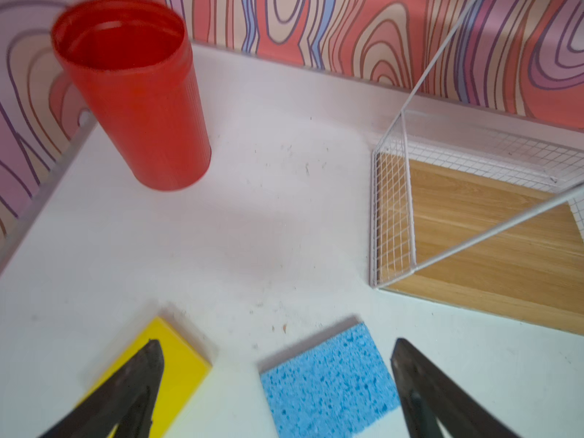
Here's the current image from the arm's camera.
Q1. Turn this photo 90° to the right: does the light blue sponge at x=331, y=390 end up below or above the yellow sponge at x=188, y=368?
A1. below

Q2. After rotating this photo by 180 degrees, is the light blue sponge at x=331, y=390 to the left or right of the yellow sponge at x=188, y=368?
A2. left

